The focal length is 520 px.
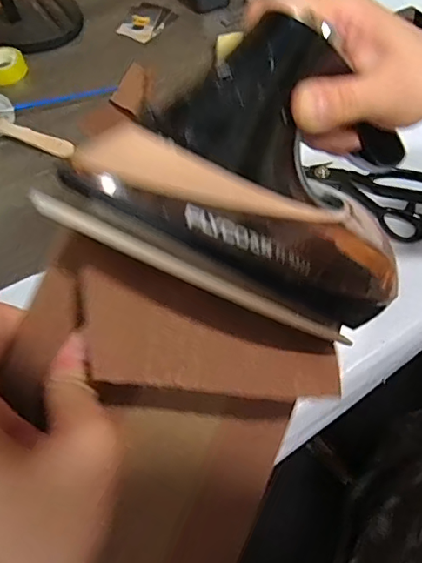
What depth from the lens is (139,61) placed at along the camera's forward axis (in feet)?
2.216

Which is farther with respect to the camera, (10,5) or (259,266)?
(10,5)

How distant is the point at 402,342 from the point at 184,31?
509 mm

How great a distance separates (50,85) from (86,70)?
0.051 metres

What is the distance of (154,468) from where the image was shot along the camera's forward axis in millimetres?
262

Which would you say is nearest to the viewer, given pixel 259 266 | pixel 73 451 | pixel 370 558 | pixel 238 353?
pixel 73 451

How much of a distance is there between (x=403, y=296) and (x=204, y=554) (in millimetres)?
300

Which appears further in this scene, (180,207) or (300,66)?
(300,66)

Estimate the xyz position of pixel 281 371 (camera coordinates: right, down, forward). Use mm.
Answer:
(37, 46, 263)

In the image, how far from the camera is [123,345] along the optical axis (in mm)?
208

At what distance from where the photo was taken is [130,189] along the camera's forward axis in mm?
183

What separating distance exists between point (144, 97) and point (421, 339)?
0.433 m

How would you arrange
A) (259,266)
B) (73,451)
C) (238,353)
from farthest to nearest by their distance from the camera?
(238,353) → (259,266) → (73,451)

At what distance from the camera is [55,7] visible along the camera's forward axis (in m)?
0.717

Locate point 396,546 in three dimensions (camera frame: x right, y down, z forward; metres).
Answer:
(0.135, 0.191, 0.372)

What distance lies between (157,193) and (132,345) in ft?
0.205

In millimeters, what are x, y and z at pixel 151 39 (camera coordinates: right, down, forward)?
(-79, -329, 695)

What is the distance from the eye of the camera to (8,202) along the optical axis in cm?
57.7

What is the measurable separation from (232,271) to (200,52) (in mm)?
563

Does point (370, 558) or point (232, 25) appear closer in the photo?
point (370, 558)

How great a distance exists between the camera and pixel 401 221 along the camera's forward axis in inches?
20.33

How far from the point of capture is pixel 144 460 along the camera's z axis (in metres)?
0.255

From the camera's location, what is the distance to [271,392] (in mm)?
257
